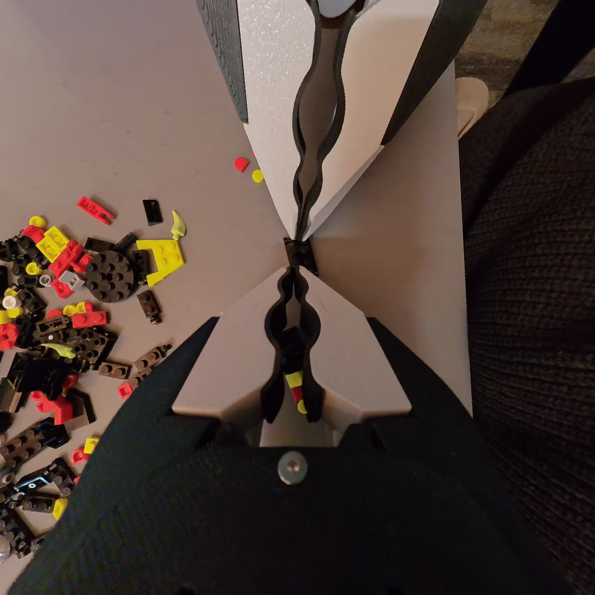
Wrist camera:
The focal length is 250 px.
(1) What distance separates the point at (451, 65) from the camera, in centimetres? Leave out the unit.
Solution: 17.8
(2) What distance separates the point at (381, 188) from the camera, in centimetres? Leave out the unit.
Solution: 16.8
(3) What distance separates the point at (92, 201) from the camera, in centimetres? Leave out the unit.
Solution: 16.4
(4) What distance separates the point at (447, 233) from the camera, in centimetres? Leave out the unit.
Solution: 16.5
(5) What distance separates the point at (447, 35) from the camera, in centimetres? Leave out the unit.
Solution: 8.0
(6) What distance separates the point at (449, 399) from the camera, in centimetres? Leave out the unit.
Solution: 6.8
